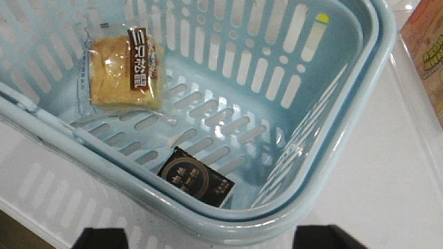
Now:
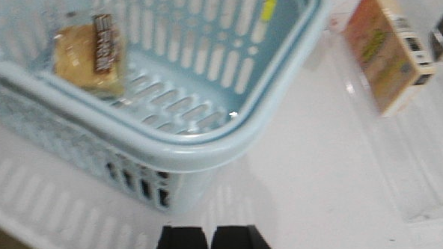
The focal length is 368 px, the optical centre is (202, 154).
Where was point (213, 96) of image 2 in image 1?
[256, 107]
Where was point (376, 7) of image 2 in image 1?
[440, 9]
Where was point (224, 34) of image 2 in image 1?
[268, 49]
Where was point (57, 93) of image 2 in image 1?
[96, 158]
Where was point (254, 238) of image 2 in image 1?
on the gripper
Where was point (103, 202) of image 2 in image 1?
[141, 223]
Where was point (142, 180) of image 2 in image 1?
hidden
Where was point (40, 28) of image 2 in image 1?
[75, 39]
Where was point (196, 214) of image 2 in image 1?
hidden
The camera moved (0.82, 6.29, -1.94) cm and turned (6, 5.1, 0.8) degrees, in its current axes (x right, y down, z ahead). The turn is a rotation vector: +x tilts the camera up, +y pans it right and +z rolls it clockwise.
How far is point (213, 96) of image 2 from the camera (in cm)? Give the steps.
Same point in image 1: (256, 107)
Lens distortion: small
Corrected for the turn = (256, 107) rotated by (-6, -5.1, -0.8) degrees = (222, 146)
Shift in y = 146 − 96 = 50 px
Pixels from centre = 146 − 154 = -8 px
Depth = (focal length × move down − pixels from centre × move ahead) / shift = (368 × 6.29 − (-8) × (-1.94)) / 50 = (2314.72 − 15.52) / 50 = 2299.2 / 50 = 46.0 cm
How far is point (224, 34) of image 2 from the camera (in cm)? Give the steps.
Same point in image 1: (268, 49)
Lens distortion: small
Corrected for the turn = (268, 49) rotated by (-6, -5.1, -0.8) degrees = (232, 90)
Shift in y = 90 − 34 = 56 px
Pixels from centre = 90 − 154 = -64 px
Depth = (focal length × move down − pixels from centre × move ahead) / shift = (368 × 6.29 − (-64) × (-1.94)) / 56 = (2314.72 − 124.16) / 56 = 2190.56 / 56 = 39.1 cm
